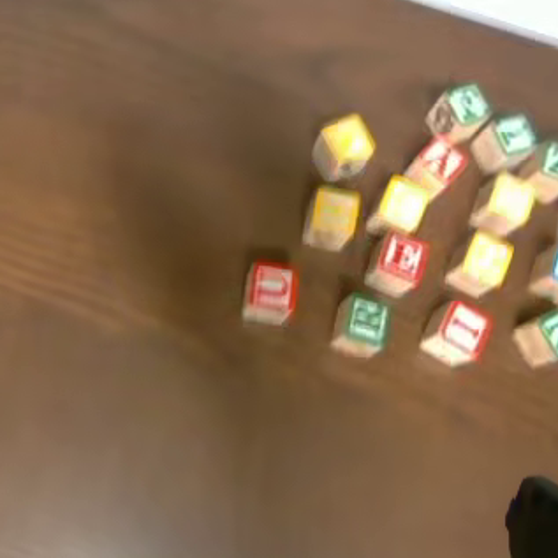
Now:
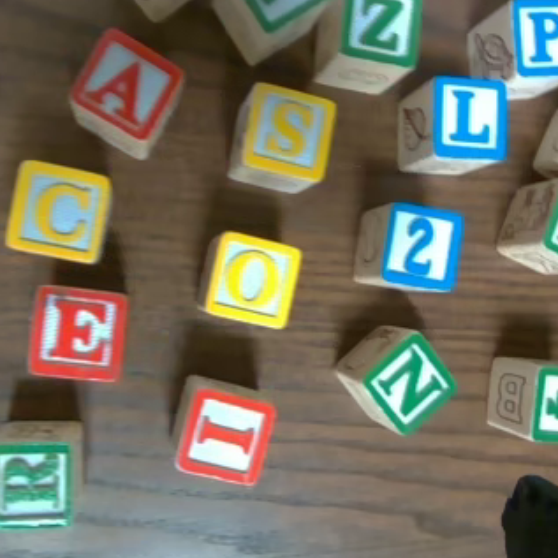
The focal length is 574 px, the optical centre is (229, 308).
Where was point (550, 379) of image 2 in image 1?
out of view
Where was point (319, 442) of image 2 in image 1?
[500, 370]
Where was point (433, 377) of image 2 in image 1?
out of view
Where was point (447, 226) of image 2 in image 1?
out of view
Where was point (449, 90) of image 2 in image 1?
out of view
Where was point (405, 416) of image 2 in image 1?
out of view
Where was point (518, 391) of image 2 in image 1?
out of view
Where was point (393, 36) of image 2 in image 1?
out of view
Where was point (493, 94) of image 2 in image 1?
out of view
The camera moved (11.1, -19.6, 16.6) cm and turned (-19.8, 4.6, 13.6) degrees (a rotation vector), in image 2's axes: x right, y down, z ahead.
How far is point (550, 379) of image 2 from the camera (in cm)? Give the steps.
Same point in image 1: out of view, so can't triangulate
Depth by eye ≈ 22.4 cm
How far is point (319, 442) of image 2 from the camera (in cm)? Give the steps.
Same point in image 1: (500, 370)
Lens distortion: small
Without the rotation = (500, 370) rotated by (19.8, -4.6, -13.6) degrees = (439, 110)
Parallax in y = 110 - 442 = -332 px
Pixels from centre = 110 - 308 = -198 px
Depth = (focal length * move down - pixels from centre * move ahead) / parallax = (574 * (-19.6) - (-198) * 16.6) / (-332) = (-11250.4 - (-3286.8)) / (-332) = -7963.6 / (-332) = 24.0 cm
